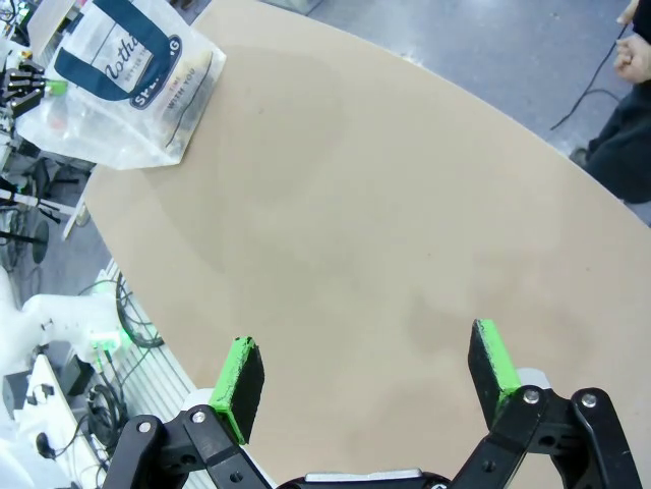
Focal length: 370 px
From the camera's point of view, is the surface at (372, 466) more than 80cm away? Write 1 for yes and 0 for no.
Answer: 0
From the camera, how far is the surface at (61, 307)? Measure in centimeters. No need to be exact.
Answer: Roughly 66cm
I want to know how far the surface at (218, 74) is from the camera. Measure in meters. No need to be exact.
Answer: Roughly 0.62m
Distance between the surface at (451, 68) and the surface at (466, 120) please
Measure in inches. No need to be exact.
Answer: Roughly 45in
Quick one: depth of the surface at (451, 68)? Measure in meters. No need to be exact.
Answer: Roughly 1.35m
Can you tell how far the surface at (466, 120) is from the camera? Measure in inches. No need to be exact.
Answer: Roughly 17in
